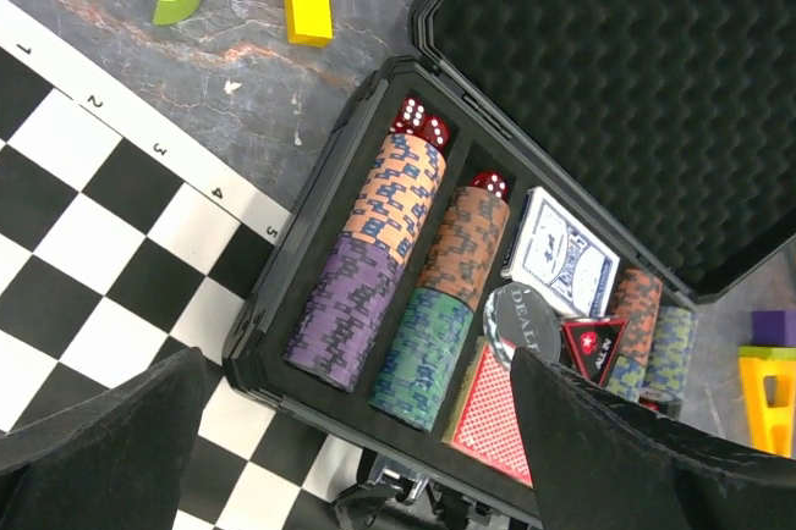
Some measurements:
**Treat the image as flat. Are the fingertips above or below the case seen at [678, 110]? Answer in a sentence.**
In the image, the fingertips are below the case seen at [678, 110].

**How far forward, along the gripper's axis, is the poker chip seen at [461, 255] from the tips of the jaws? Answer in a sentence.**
In the pointing direction, the distance still to close between the jaws and the poker chip seen at [461, 255] is 11.7 cm.

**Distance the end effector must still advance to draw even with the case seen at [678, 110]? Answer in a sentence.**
The along-axis distance from the fingertips to the case seen at [678, 110] works out to 23.4 cm.

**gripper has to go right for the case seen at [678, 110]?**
Yes.

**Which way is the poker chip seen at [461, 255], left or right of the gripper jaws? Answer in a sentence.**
Compared with the jaws, the poker chip seen at [461, 255] is off to the right.

